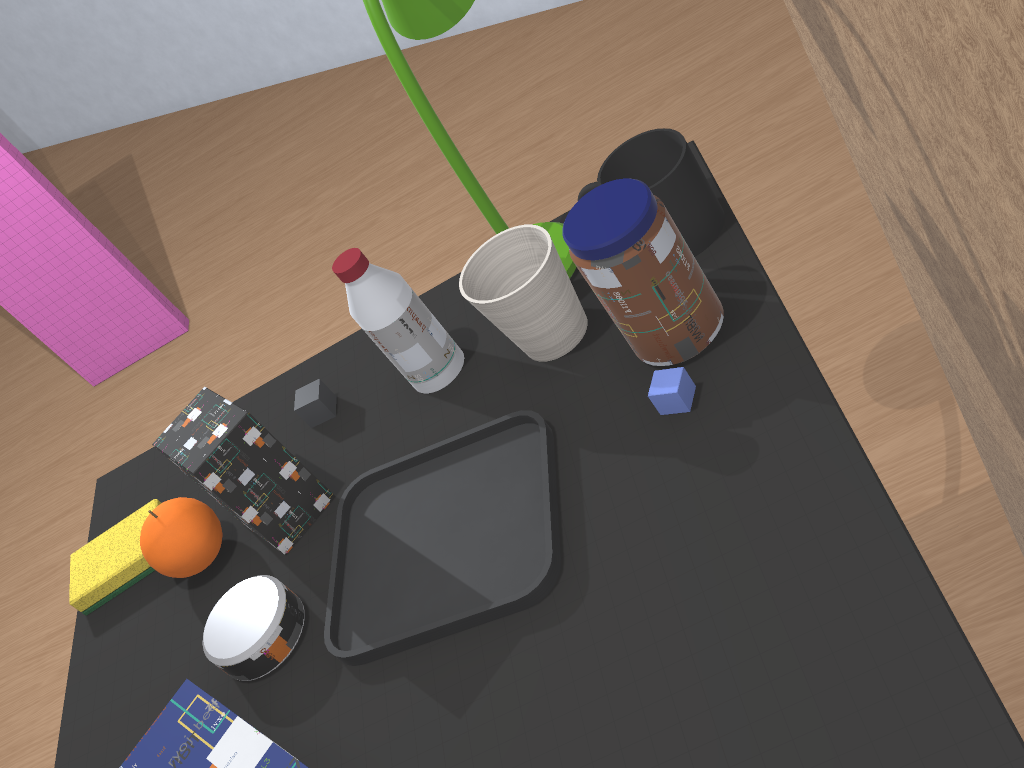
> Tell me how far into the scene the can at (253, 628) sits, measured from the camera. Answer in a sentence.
I'd estimate 99.6 centimetres.
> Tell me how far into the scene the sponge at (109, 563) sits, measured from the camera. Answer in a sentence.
I'd estimate 118.0 centimetres.
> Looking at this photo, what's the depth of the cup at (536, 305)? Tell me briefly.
102.3 centimetres from the camera.
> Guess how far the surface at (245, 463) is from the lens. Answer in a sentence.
I'd say 104.0 centimetres.
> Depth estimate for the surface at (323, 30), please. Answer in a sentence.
It's about 400.7 centimetres away.
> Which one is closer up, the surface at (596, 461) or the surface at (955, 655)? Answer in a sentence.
The surface at (955, 655) is nearer.
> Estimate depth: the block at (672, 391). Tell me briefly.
Depth: 94.0 centimetres.
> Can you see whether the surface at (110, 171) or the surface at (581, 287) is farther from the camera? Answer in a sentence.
That would be the surface at (110, 171).
